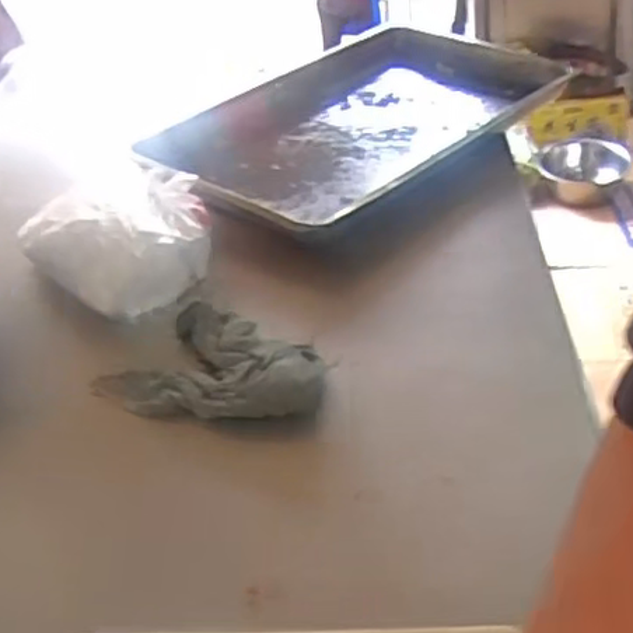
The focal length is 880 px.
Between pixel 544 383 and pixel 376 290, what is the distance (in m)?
0.266

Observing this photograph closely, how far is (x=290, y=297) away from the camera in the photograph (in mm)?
1076

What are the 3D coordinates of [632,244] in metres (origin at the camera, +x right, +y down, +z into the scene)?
(0.912, -0.207, 2.415)

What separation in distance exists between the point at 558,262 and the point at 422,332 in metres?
1.538

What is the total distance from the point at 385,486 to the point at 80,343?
425 millimetres

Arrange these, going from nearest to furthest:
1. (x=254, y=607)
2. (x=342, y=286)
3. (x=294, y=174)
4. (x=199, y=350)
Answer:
(x=254, y=607) → (x=199, y=350) → (x=342, y=286) → (x=294, y=174)

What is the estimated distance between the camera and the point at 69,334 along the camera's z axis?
102.3cm

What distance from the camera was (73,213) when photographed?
1081 mm

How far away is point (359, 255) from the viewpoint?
41.76 inches

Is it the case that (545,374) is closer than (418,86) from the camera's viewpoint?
Yes

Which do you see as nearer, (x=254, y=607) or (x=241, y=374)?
(x=254, y=607)

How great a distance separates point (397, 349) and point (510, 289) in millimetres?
179

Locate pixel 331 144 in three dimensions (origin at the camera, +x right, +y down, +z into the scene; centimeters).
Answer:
(2.5, -25.6, 130.2)

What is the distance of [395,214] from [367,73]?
46.6cm

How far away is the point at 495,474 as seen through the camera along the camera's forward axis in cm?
74.5

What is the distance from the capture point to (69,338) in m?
1.021

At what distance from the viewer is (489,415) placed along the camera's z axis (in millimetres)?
793

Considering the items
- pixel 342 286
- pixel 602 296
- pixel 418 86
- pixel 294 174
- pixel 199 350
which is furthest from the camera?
pixel 602 296

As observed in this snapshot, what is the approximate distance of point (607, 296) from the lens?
7.078ft

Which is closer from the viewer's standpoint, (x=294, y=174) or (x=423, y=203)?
(x=423, y=203)

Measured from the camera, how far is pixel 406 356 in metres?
0.872

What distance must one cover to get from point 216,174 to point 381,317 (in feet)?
1.303

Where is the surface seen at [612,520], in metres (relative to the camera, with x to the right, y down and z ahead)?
(0.136, 0.093, 0.392)
